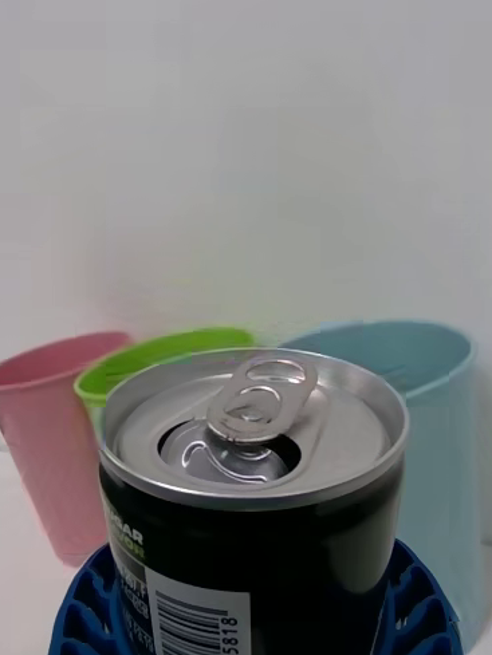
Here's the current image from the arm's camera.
Pixel [142, 148] closer than 1000 millimeters to the lens?
A) No
B) Yes
B
Give the depth of pixel [271, 336] relative to the camera.
A) 205 millimeters
B) 327 millimeters
C) 522 millimeters
D) 831 millimeters
C
i need the depth for pixel [410, 284]
A) 431 millimeters
B) 914 millimeters
A
How far away does pixel [97, 111] sit from the point where this was shot?
A) 1695 millimeters
B) 547 millimeters
C) 963 millimeters
B
What's the z-distance of pixel [274, 342] from the camera?
A) 522 millimeters
B) 770 millimeters
A
Is pixel [67, 438] more than 400 millimeters from where the picture was taken?
A) No
B) Yes
B
Tell me the distance from the viewpoint to pixel [14, 610].
A) 284 millimeters
B) 513 millimeters
B
In three-dimensional space, how far apart are pixel [97, 111] and pixel [410, 284]?
A) 357 millimeters
B) 574 millimeters
A
